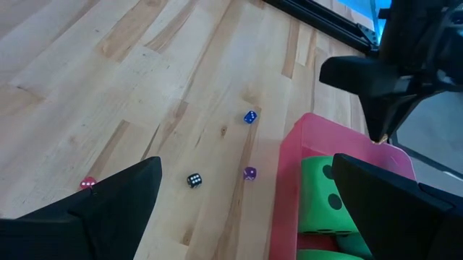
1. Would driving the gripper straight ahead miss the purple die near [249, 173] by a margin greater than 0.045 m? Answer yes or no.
yes
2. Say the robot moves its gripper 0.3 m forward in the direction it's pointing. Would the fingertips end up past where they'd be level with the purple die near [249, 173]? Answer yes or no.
yes
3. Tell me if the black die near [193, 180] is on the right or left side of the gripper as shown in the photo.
left
